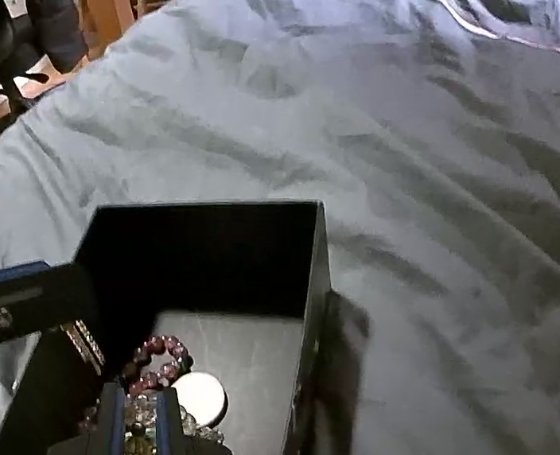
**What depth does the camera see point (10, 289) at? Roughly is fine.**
12 centimetres

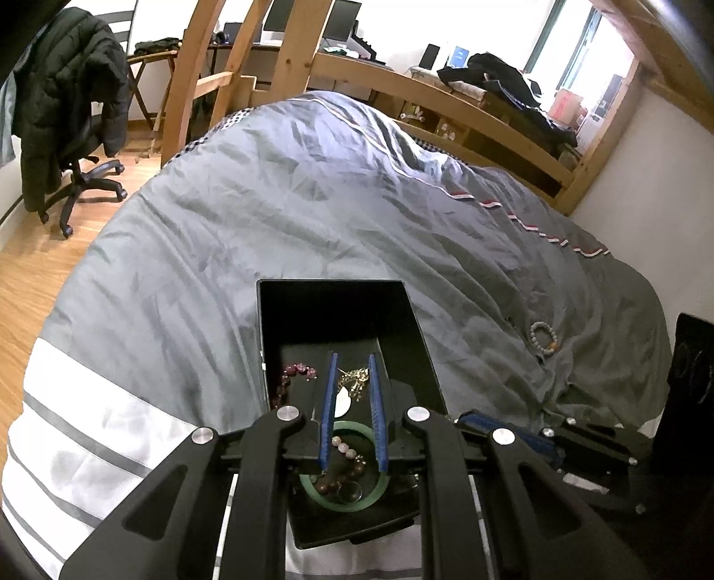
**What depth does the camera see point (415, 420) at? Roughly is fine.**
8 centimetres

